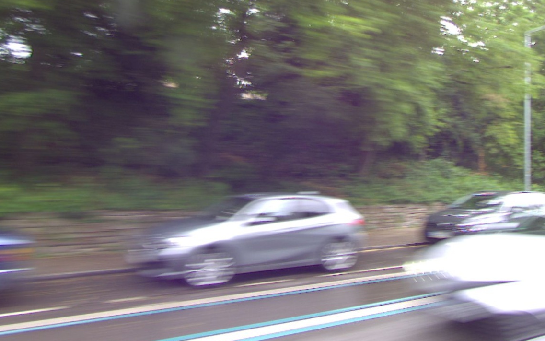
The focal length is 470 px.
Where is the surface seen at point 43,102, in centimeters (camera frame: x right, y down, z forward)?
(-483, -137, 996)

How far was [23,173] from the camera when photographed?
1179 centimetres

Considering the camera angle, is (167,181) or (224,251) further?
(167,181)

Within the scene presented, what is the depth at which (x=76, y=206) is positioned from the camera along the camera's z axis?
398 inches

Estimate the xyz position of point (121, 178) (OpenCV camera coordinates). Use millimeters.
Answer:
(-4127, 214, 12879)

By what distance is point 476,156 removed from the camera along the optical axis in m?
25.9

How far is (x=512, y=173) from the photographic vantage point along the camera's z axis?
25651mm

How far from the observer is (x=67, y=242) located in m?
9.98

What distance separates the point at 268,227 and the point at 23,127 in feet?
23.9

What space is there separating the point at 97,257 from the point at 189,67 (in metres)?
4.09

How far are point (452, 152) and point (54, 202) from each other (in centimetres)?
2172

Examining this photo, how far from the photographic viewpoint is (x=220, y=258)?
7520 millimetres

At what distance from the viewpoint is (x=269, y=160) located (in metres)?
15.8

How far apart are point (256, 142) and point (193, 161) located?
13.1 ft

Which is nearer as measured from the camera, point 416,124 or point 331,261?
point 331,261

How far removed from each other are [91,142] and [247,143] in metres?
5.83

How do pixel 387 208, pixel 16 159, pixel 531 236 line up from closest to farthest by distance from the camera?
pixel 531 236, pixel 16 159, pixel 387 208

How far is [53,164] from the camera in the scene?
12220 mm

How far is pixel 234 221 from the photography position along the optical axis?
784 centimetres

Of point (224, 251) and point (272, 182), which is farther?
point (272, 182)

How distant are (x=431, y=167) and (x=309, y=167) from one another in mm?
6966

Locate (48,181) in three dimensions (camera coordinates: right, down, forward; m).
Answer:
(-5.53, 0.25, 11.63)

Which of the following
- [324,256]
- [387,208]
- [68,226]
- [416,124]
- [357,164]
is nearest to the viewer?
[324,256]
